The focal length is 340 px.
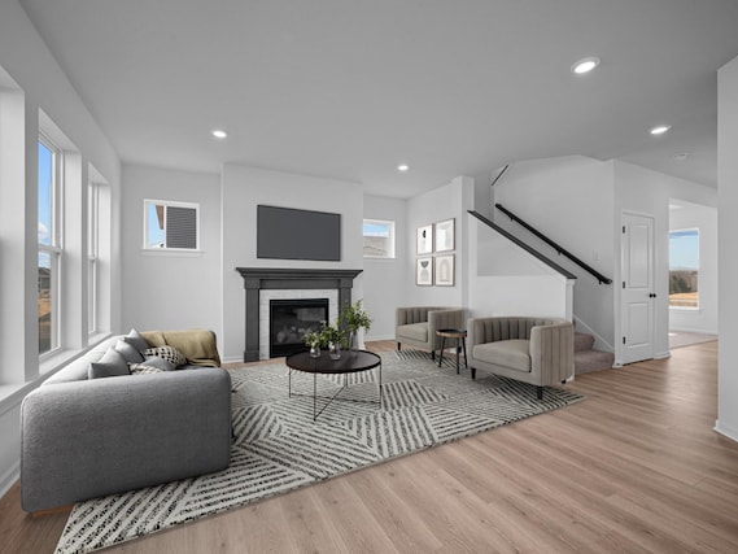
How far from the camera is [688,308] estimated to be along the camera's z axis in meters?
7.70

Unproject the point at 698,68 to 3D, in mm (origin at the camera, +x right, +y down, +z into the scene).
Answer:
(2453, -1563, 2699)

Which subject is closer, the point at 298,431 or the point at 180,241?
the point at 298,431

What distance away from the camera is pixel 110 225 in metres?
4.05

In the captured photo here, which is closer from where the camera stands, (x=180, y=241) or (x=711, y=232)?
(x=180, y=241)

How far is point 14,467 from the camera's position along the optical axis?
6.19ft

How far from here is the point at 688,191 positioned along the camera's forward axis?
573cm

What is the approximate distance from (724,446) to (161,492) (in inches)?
142

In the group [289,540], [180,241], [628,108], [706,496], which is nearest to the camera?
[289,540]

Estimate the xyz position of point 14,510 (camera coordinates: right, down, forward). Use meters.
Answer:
(-1.77, 1.16, 1.62)

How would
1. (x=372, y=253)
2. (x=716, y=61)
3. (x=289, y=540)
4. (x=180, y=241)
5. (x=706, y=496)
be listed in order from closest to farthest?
1. (x=289, y=540)
2. (x=706, y=496)
3. (x=716, y=61)
4. (x=180, y=241)
5. (x=372, y=253)

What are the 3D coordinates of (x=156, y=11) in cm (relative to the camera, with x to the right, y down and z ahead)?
(-128, -159, 199)

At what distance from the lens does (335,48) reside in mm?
2382

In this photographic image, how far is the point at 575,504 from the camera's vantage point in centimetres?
181

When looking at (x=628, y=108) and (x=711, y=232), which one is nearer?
(x=628, y=108)

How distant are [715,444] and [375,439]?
2375 millimetres

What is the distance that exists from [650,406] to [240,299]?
4.77 meters

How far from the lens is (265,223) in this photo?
5.04 m

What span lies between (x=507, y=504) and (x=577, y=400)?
2021mm

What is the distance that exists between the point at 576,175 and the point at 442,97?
3157 mm

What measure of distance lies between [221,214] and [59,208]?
2.37 m

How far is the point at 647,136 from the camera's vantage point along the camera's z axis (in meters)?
3.96

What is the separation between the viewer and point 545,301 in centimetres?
441
